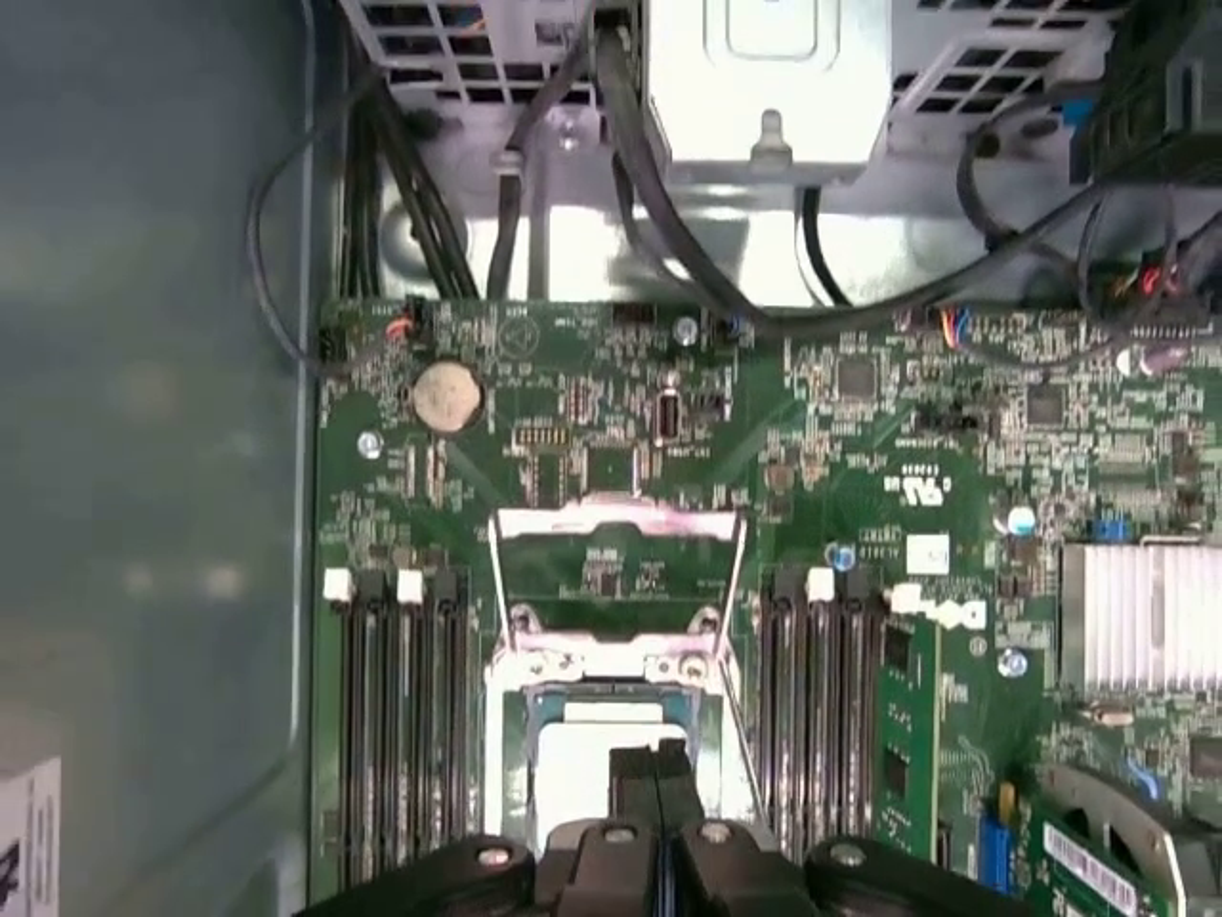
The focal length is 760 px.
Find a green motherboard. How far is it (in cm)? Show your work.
Pixel: (825, 562)
Edge pixels: (318, 598), (1205, 618)
Span in the image = sqrt((1205 - 318)^2 + (618 - 598)^2) = 887 px
Actual span: about 25.5 cm
Depth = focal length * actual span / span in the image = 760 * 25.5 / 887 = 21.8 cm
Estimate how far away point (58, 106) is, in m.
0.116
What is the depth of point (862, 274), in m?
0.243
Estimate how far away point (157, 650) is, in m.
0.151
